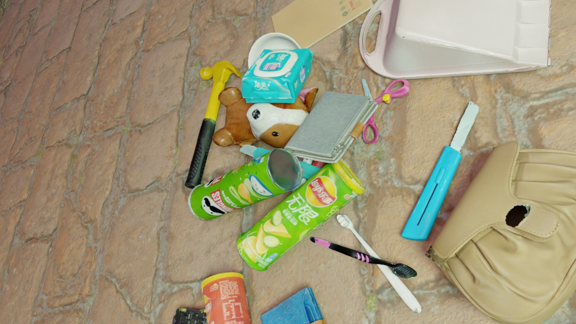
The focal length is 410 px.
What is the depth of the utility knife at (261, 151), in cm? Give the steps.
Edge pixels: (241, 147), (314, 174)
True size across the line of sight ≈ 13.2 cm
Size in the image = sqrt((314 - 241)^2 + (174 - 147)^2) = 78 px
Distance = focal length * true size / size in the image = 410 * 13.2 / 78 = 69.4 cm
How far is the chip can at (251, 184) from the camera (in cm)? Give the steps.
Edge pixels: (192, 212), (300, 161)
True size across the line of sight ≈ 20.2 cm
Size in the image = sqrt((300 - 192)^2 + (212 - 161)^2) = 119 px
Distance = focal length * true size / size in the image = 410 * 20.2 / 119 = 69.6 cm
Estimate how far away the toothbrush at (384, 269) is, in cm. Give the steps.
Edge pixels: (339, 214), (420, 312)
True size across the line of sight ≈ 18.0 cm
Size in the image = sqrt((420 - 339)^2 + (312 - 214)^2) = 127 px
Distance = focal length * true size / size in the image = 410 * 18.0 / 127 = 58.1 cm
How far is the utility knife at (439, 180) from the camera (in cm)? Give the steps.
Edge pixels: (479, 107), (411, 240)
True size across the line of sight ≈ 20.8 cm
Size in the image = sqrt((479 - 411)^2 + (240 - 107)^2) = 149 px
Distance = focal length * true size / size in the image = 410 * 20.8 / 149 = 57.2 cm
